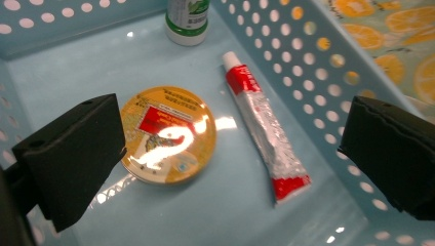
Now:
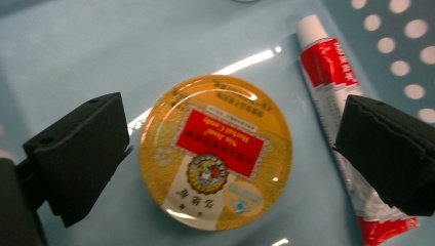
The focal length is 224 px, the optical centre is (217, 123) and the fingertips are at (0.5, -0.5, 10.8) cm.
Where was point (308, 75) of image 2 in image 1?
[231, 88]
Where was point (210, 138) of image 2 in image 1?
[161, 124]
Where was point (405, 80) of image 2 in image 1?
[291, 88]
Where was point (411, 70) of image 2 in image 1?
[292, 81]
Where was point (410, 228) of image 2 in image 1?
[306, 183]
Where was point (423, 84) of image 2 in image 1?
[299, 89]
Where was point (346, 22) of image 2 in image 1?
[255, 56]
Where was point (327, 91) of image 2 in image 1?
[242, 96]
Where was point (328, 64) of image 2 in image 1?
[241, 79]
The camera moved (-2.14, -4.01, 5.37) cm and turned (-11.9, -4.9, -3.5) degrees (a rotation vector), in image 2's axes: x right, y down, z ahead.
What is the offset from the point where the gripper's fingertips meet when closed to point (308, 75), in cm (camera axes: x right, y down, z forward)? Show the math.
Match in image 1: (231, 88)
Lens distortion: small
Corrected for the turn = (231, 88) rotated by (11.9, 4.9, 3.5) degrees = (256, 39)
Parallax in x = 256 - 308 = -52 px
Pixels from centre = 256 - 217 = 39 px
Depth = (focal length * move right - pixels from centre * move ahead) / parallax = (224 * (-2.14) - 39 * 5.37) / (-52) = (-479.36 - 209.43) / (-52) = -688.79 / (-52) = 13.2 cm
Right of the camera = (x - centre x) * depth / focal length = (308 - 217) * 13.2 / 224 = 5.4 cm
Down from the camera = (y - centre y) * depth / focal length = (75 - 123) * 13.2 / 224 = -2.8 cm
Offset = (right, down, depth) - fingertips = (5.4, -2.8, 13.2) - (0.5, -0.5, 10.8) = (4.9, -2.3, 2.4) cm
If I closed now, would that point be between the fingertips? no
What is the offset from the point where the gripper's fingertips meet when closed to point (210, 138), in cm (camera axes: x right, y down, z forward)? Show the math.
Match in image 1: (161, 124)
Lens distortion: small
Corrected for the turn = (161, 124) rotated by (11.9, 4.9, 3.5) degrees = (181, 74)
Parallax in y = 74 - 138 = -64 px
Pixels from centre = 74 - 123 = -49 px
Depth = (focal length * move down - pixels from centre * move ahead) / parallax = (224 * (-4.01) - (-49) * 5.37) / (-64) = (-898.24 - (-263.13)) / (-64) = -635.11 / (-64) = 9.9 cm
Right of the camera = (x - centre x) * depth / focal length = (210 - 217) * 9.9 / 224 = -0.3 cm
Down from the camera = (y - centre y) * depth / focal length = (138 - 123) * 9.9 / 224 = 0.7 cm
Offset = (right, down, depth) - fingertips = (-0.3, 0.7, 9.9) - (0.5, -0.5, 10.8) = (-0.8, 1.2, -0.9) cm
If I closed now, would that point be between the fingertips? yes
